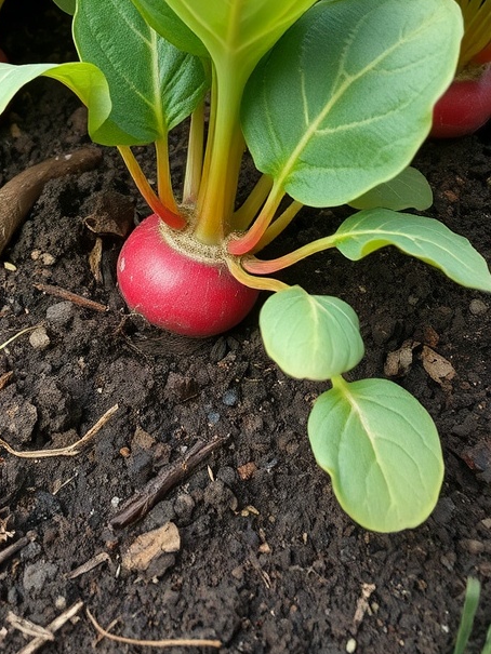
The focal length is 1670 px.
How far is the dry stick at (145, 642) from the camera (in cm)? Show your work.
Opposite edges: (85, 615), (220, 647)
Real span: about 3.5 cm
Apparent span = sqrt((220 - 85)^2 + (647 - 615)^2) = 139 px
Depth = focal length * real span / apparent span = 1670 * 3.5 / 139 = 42.1 cm
